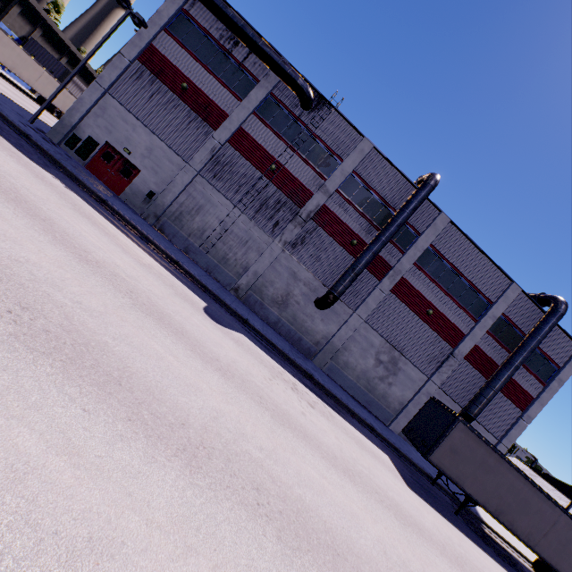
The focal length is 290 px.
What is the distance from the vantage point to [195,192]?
20.2m

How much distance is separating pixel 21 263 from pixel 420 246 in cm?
2221

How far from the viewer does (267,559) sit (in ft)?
13.2

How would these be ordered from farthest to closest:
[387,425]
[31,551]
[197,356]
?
[387,425] → [197,356] → [31,551]

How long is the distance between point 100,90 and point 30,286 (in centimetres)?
2073

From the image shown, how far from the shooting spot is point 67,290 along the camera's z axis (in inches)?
236

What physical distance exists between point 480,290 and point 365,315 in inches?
371

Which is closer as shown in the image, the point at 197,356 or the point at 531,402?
the point at 197,356

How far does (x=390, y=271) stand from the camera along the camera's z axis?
2144 centimetres

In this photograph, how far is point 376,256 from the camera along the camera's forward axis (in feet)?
70.5

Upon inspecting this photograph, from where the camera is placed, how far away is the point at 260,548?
13.4 ft

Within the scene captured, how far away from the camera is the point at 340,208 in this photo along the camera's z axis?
69.2 feet

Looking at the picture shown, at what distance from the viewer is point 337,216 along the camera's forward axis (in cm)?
2111

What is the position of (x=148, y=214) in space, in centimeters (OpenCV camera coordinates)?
(-954, -500, 1989)

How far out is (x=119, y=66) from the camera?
19250mm

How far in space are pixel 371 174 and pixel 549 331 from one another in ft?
56.6

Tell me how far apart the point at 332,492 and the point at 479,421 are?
2204 centimetres

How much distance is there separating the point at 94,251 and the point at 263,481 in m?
8.09

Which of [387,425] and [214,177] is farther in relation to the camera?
[387,425]

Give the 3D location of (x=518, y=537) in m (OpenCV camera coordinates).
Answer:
(12.18, 13.16, 14.96)

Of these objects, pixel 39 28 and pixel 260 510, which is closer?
pixel 260 510

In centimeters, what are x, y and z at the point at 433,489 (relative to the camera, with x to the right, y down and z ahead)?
(835, 1155, 1625)

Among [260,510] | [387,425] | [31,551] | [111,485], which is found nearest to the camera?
[31,551]
